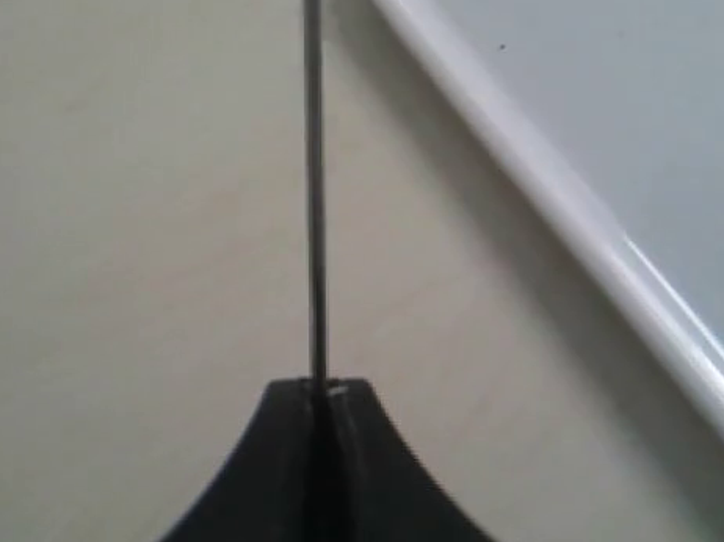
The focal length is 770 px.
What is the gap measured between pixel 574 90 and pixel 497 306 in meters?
0.073

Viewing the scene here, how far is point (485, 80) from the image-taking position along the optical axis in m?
0.241

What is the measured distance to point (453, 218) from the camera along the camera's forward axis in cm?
22.9

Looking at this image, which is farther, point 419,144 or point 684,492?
point 419,144

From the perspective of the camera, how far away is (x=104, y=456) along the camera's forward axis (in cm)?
21.5

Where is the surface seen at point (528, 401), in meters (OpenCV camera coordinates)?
(0.044, 0.035, 0.212)

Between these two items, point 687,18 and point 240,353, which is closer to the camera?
point 240,353

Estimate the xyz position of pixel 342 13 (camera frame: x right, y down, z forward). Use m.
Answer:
(-0.006, -0.086, 0.254)

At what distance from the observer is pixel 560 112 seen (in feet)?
0.779

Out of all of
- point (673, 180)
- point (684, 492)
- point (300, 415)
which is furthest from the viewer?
point (673, 180)

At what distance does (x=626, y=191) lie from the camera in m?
0.229

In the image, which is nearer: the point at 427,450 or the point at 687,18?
the point at 427,450

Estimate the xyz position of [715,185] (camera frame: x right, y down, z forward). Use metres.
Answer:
(0.100, -0.025, 0.227)

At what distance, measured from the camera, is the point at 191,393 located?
0.717 feet

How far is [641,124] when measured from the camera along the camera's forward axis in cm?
23.4

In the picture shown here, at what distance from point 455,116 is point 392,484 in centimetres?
17.0

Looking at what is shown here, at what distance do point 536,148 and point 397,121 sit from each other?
4.3 cm

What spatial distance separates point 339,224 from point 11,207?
10.6cm

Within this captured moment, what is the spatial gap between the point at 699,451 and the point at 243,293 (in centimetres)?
12.8

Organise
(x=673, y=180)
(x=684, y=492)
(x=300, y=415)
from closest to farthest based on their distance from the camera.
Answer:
(x=300, y=415) < (x=684, y=492) < (x=673, y=180)

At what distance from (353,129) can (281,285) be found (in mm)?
55

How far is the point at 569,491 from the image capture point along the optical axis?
0.674ft

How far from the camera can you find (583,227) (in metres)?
0.222
